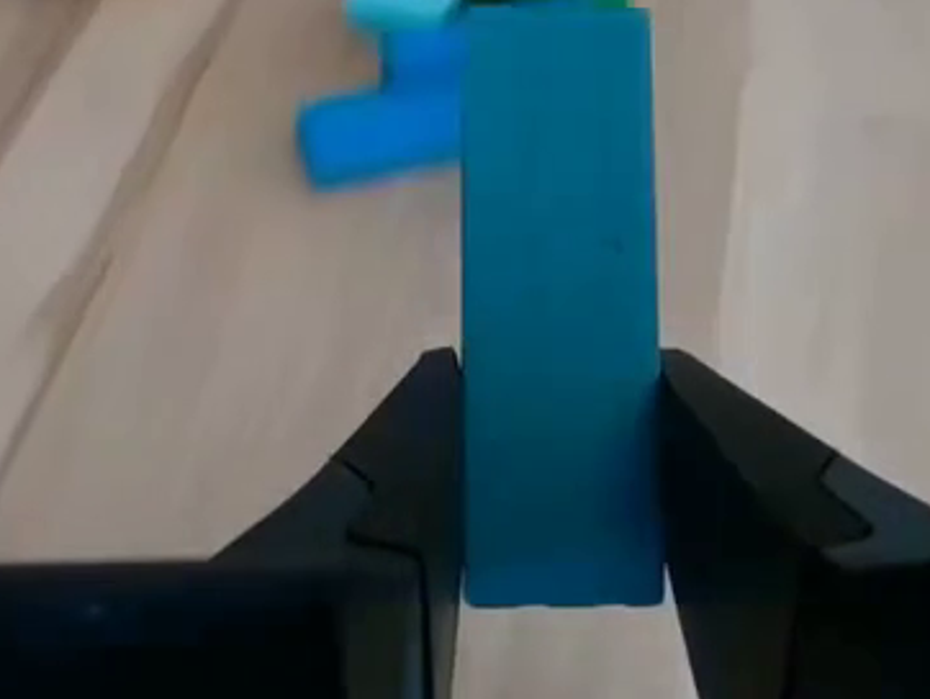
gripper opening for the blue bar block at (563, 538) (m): 0.023
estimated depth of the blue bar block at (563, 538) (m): 0.096
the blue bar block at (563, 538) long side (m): 0.072
